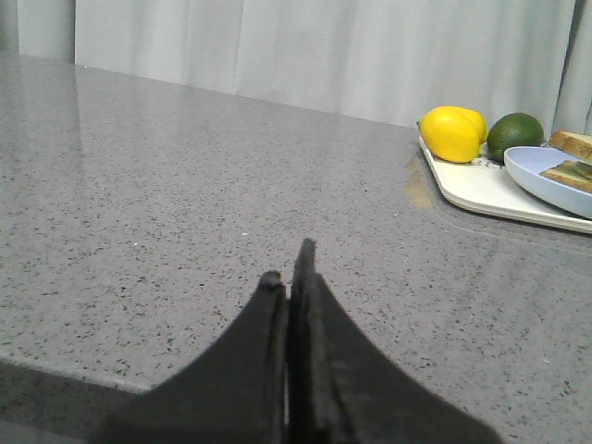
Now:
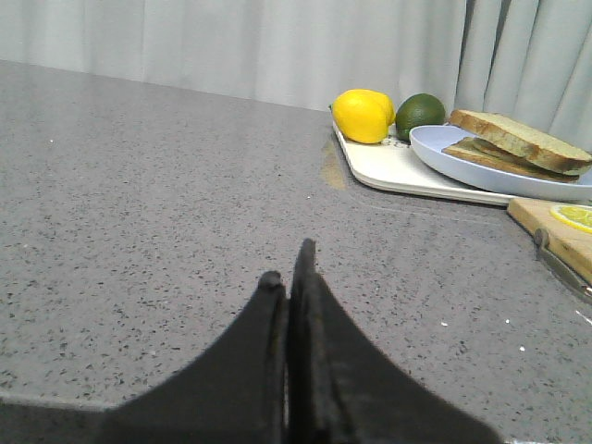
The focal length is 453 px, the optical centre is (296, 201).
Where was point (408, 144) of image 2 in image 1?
[501, 165]
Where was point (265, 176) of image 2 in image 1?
[351, 191]
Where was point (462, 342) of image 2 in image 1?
[566, 382]
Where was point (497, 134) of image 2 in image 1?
out of view
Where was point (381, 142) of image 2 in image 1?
[471, 162]
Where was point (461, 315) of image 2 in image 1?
[564, 353]
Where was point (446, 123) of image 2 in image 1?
[544, 144]
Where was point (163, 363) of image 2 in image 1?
hidden
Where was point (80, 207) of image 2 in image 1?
[181, 211]
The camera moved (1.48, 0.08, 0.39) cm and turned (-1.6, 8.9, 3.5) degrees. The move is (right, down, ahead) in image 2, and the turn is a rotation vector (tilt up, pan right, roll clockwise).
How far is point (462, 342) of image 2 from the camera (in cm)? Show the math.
Same point in image 1: (566, 382)
Lens distortion: small
Corrected for the turn = (566, 382) rotated by (1.6, -8.9, -3.5) degrees = (485, 341)
Shift in x = 485 - 462 = 23 px
Pixels from centre = 485 - 296 = 189 px
Depth = (focal length * move right - pixels from centre * move ahead) / shift = (453 * 1.48 - 189 * 0.39) / 23 = (670.44 - 73.71) / 23 = 596.73 / 23 = 25.9 cm
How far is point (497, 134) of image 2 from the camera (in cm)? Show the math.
Same point in image 1: out of view, so can't triangulate
Depth by eye ~ 51.3 cm
